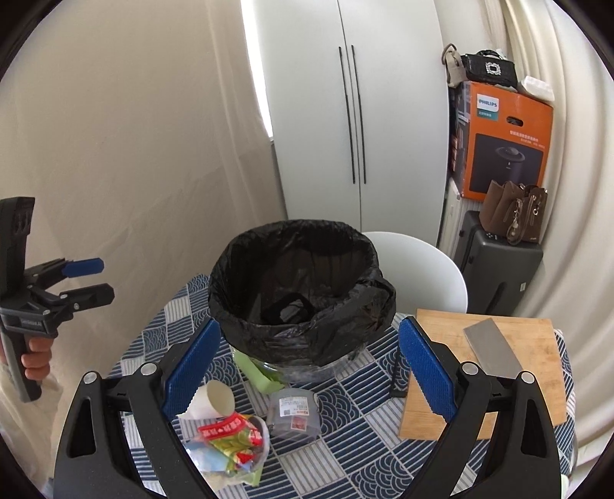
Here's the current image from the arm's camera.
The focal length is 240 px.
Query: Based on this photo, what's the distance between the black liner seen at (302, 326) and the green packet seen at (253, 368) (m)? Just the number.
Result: 0.161
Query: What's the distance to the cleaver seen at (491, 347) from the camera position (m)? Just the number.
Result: 0.306
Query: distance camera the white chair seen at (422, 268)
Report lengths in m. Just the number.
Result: 0.502
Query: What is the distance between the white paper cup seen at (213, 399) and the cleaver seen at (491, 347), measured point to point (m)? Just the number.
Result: 0.476
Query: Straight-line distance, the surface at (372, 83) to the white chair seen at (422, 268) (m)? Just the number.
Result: 0.974
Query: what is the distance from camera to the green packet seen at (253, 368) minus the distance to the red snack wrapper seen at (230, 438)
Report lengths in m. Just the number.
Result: 0.085
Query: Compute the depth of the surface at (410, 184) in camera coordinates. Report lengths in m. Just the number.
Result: 1.182
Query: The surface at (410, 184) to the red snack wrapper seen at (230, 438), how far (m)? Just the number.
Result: 1.329
